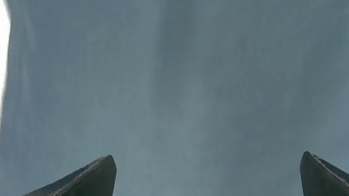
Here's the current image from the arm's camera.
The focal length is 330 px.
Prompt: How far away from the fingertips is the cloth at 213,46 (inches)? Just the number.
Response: 6.4

